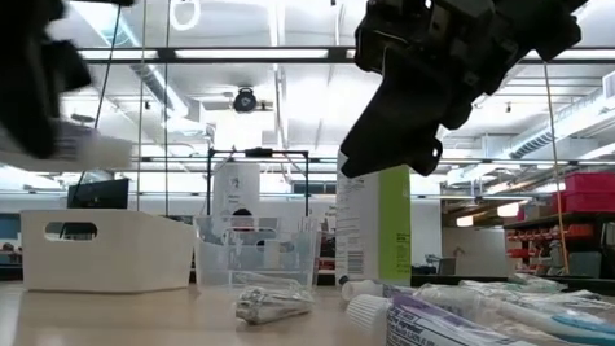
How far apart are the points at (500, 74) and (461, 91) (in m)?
0.043
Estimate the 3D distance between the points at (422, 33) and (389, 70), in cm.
4.9
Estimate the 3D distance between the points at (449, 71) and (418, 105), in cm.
2.7
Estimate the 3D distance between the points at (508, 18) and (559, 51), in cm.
7.1
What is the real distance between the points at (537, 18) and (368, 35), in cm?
12.4
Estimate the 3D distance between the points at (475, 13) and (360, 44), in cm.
13.1
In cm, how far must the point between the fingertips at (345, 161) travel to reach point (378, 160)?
3.2
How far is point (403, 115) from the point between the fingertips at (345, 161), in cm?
5.2
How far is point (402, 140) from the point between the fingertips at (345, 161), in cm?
5.7
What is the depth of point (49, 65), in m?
0.244
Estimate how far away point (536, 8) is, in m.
0.313
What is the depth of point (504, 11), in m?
0.311
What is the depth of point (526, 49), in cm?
32.3
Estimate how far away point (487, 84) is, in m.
0.318
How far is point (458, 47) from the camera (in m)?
0.304
